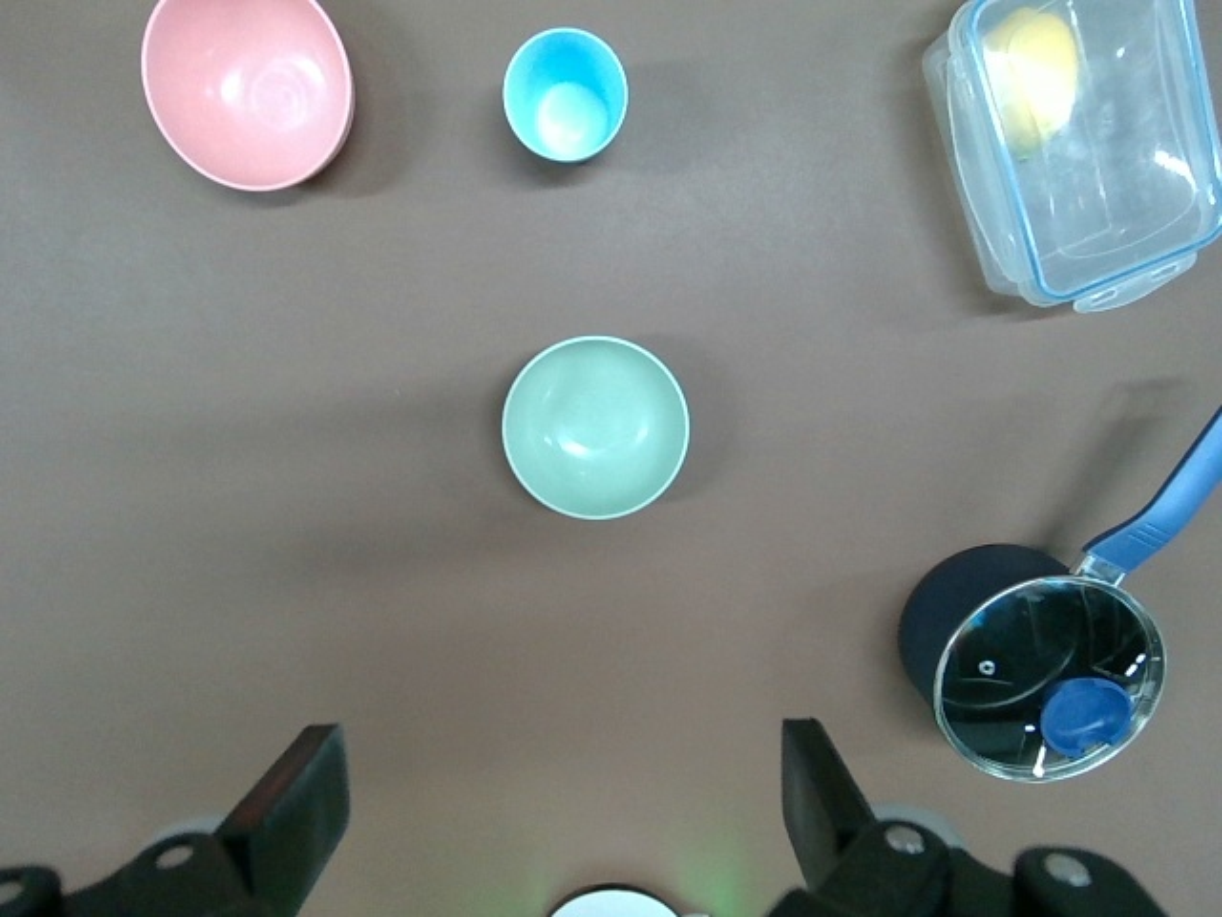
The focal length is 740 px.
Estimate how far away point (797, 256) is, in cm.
55.7
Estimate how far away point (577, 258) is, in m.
0.557
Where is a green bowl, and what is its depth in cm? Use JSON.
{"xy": [596, 425], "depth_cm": 57.5}
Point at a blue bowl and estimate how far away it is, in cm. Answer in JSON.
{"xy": [566, 85], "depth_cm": 52.1}
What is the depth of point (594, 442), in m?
0.578
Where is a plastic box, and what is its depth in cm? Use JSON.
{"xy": [1075, 109], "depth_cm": 50.7}
